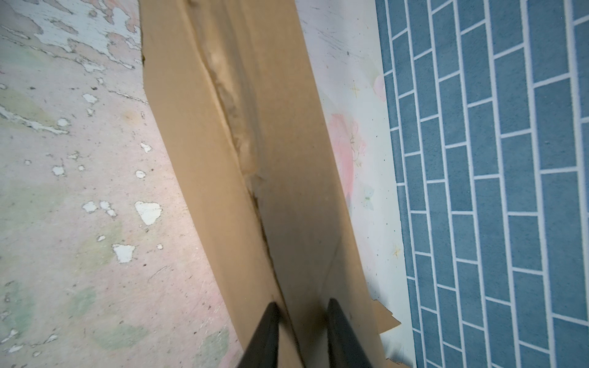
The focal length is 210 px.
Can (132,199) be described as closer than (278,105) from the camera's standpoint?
No

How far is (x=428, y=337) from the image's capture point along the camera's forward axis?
49.6cm

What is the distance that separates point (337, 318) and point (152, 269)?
0.181 metres

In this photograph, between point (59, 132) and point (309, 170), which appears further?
point (59, 132)

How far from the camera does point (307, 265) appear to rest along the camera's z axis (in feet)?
0.283

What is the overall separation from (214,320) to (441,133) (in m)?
0.495

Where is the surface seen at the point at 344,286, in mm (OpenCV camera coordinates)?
(21, 42, 99)

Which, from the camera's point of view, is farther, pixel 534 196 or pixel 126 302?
pixel 534 196

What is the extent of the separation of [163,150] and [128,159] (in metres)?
0.027

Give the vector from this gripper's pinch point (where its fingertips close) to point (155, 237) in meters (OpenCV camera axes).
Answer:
(-0.129, -0.012, 0.093)

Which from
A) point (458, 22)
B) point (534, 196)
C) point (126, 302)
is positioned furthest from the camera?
point (458, 22)

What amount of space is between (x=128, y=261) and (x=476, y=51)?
1.895ft

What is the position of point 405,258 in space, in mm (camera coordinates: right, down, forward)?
(262, 152, 516)

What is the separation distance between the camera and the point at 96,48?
6.68 inches

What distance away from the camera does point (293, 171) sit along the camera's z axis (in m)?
0.084

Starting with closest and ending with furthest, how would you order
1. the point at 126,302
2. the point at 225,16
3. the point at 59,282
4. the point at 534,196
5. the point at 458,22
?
1. the point at 225,16
2. the point at 59,282
3. the point at 126,302
4. the point at 534,196
5. the point at 458,22

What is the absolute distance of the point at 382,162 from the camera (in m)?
0.442

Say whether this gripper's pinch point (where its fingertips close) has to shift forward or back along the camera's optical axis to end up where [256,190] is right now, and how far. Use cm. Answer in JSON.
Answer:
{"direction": "back", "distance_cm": 2.0}

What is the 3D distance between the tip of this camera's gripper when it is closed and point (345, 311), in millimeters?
23

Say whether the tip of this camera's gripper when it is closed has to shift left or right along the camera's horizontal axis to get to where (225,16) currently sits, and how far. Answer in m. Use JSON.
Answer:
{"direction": "left", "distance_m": 0.024}

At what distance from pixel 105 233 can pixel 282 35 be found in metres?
0.194

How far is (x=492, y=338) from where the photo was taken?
400 millimetres

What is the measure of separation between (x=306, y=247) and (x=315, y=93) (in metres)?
0.064

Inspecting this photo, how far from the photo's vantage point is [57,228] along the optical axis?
151mm

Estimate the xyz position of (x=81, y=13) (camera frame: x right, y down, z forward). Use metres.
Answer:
(-0.173, -0.134, 0.166)

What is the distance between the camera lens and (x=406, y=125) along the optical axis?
476 mm

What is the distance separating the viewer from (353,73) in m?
0.395
